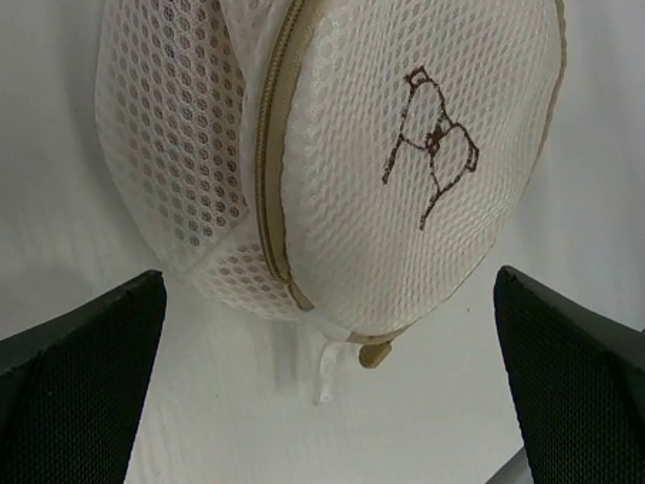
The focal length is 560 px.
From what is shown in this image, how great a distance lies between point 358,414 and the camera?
24.4 cm

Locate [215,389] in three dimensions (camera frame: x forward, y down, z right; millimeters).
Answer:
(200, 52, -38)

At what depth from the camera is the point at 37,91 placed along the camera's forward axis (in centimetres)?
16.5

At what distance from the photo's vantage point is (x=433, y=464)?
27.4 cm

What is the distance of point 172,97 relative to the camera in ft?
0.494

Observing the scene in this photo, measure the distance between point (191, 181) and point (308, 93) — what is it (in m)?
0.048

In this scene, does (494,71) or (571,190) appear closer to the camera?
(494,71)

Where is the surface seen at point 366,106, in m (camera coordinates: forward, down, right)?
(0.150, -0.037, 0.012)

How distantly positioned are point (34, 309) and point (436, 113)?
0.137m

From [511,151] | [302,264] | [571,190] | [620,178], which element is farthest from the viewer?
[620,178]

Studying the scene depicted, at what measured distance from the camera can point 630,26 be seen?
1.529 feet

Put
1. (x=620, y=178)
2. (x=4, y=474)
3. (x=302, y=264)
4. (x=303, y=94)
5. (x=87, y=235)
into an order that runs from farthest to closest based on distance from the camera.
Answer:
(x=620, y=178)
(x=87, y=235)
(x=302, y=264)
(x=303, y=94)
(x=4, y=474)

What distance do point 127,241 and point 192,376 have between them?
52 millimetres

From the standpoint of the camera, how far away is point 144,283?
136mm

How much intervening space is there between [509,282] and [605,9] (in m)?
0.402

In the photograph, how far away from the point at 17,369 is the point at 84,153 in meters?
0.103

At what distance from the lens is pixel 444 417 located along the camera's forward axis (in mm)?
281

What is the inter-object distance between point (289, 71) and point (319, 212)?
0.037 metres

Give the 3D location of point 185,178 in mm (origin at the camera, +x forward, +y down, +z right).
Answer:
(158, -18, -39)

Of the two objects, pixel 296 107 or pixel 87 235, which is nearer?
pixel 296 107

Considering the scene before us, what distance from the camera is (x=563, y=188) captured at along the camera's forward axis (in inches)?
14.61

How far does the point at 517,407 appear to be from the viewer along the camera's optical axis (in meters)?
0.133

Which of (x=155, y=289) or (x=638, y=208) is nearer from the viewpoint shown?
(x=155, y=289)
